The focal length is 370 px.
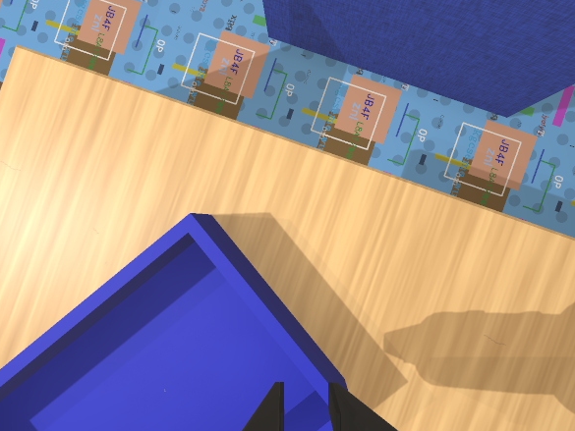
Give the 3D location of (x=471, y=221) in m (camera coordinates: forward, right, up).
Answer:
(0.219, 0.108, -0.004)

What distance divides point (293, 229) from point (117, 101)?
0.431ft

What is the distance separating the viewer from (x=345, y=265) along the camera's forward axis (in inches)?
8.70

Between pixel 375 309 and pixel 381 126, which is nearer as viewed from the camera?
pixel 375 309

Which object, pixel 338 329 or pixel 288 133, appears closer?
pixel 338 329

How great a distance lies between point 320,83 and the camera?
872 mm

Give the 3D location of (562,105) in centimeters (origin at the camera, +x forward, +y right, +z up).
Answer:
(85.5, 62.6, 25.0)

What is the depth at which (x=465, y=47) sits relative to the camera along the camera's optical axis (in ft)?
2.148

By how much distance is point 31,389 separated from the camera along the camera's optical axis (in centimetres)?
22.2

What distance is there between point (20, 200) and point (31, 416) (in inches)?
5.10

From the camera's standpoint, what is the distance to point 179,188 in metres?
0.225

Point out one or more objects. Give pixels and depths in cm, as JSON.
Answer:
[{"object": "tray", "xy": [161, 361], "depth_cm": 22.0}]

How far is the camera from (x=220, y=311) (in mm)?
220

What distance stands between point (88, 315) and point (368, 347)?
0.500 feet

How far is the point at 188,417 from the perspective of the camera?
21.9 cm

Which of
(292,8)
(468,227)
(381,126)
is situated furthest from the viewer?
(381,126)

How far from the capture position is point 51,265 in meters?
0.226

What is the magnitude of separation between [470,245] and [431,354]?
68mm
